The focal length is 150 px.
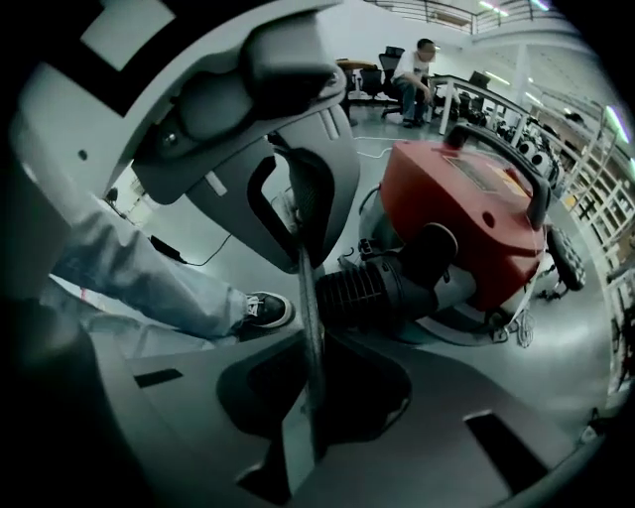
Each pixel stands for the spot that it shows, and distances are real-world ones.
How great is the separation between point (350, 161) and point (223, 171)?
0.270 ft

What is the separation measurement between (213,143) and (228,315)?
400 millimetres

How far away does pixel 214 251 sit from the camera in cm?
58.1

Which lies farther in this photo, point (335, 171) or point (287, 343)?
point (335, 171)

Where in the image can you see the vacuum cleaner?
(466, 208)

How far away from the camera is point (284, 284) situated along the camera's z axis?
47.1 centimetres

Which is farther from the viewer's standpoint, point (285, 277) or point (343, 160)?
point (285, 277)

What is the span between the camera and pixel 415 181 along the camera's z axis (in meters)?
0.120

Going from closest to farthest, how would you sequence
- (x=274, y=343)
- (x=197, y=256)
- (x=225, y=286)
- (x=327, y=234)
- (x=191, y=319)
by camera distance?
(x=274, y=343), (x=327, y=234), (x=191, y=319), (x=225, y=286), (x=197, y=256)

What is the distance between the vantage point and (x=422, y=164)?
0.377 ft

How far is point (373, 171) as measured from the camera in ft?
2.433

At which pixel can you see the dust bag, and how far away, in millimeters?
(306, 289), 93 millimeters

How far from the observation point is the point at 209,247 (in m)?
0.599

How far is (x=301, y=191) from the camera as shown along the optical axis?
0.120 m

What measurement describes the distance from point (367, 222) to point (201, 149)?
21.4 cm

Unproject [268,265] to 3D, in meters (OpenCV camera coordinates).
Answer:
(-0.177, 0.049, 0.512)

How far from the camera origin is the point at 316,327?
0.258ft

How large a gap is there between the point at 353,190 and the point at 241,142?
8.0cm

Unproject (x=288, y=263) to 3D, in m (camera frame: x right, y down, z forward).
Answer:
(-0.025, 0.010, 0.120)
